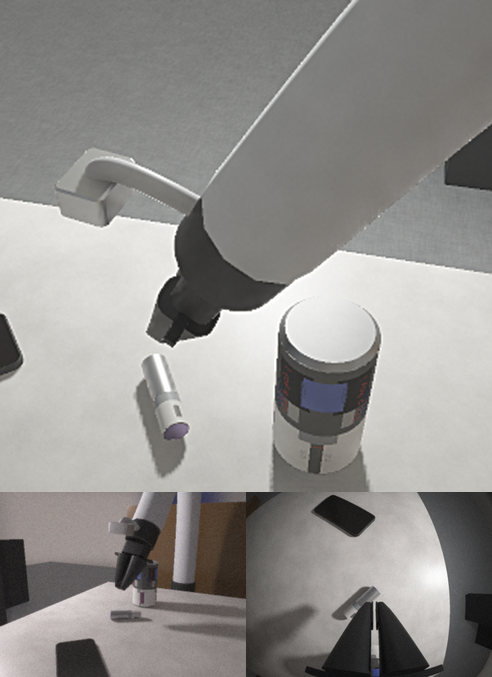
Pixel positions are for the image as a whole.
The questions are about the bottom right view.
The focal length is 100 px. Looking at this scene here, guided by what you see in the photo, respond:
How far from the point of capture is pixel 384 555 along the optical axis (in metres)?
0.195

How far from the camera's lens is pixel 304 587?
0.588 feet

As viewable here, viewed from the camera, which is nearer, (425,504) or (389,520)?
(389,520)

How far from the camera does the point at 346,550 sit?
189mm

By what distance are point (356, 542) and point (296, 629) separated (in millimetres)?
226

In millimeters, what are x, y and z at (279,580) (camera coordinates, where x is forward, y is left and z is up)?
(173, 203, 10)

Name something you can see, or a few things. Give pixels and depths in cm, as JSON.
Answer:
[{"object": "battery", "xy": [359, 602], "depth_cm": 16.9}, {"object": "phone", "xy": [345, 514], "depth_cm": 18.2}]

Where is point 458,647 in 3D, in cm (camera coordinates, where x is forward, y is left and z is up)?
(101.8, -147.8, -104.5)

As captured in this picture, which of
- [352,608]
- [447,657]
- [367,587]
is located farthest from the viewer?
[447,657]

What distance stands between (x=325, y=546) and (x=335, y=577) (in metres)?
0.069

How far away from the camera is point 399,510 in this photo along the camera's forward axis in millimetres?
202

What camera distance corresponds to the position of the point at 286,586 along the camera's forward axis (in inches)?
6.89

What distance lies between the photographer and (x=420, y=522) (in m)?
0.206

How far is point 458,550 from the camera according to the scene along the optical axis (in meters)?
1.038

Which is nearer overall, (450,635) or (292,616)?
(292,616)

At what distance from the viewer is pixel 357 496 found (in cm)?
19.4

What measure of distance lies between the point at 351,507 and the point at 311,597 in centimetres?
20.7

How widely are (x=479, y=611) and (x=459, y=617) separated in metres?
0.327
